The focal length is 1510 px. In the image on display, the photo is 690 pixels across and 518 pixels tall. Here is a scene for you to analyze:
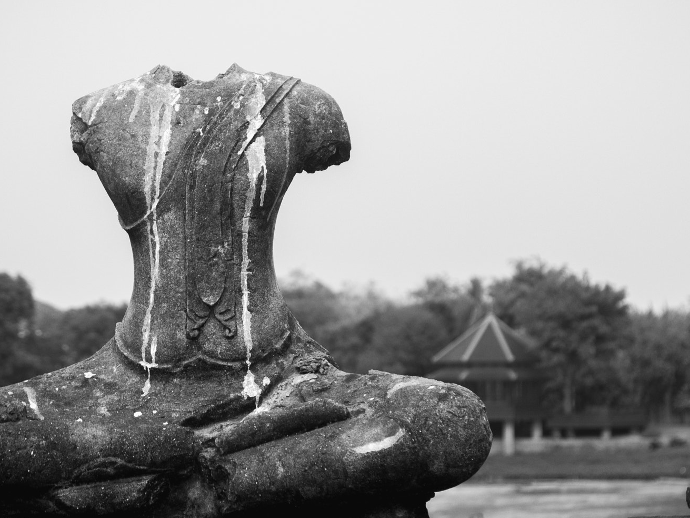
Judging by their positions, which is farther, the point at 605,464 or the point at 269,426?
the point at 605,464

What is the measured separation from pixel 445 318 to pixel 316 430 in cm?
6794

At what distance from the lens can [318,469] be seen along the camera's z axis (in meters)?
7.12

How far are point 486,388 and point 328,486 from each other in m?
55.9

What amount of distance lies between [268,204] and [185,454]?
1515 millimetres

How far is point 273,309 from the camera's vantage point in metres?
8.10

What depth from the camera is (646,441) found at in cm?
5787

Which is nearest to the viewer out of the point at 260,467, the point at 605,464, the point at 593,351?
the point at 260,467

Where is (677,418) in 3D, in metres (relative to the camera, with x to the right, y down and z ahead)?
(14.24, 6.80, 64.75)

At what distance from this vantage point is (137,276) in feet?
26.6

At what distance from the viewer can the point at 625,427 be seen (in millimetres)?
61209

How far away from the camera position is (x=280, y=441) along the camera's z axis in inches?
288

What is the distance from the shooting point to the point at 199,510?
738 cm

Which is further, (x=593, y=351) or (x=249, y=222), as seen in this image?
(x=593, y=351)

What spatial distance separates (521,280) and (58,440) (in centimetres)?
7154

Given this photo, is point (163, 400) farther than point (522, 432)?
No

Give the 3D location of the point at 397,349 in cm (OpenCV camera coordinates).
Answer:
(233, 400, 6676)

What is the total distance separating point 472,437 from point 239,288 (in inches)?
60.3

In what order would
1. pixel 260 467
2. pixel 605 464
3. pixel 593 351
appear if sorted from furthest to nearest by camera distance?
pixel 593 351 > pixel 605 464 > pixel 260 467

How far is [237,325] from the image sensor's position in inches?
313

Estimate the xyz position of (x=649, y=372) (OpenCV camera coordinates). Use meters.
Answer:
(12.50, 4.66, 61.97)

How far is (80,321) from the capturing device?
6065cm

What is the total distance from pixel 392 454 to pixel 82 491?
1.48 meters
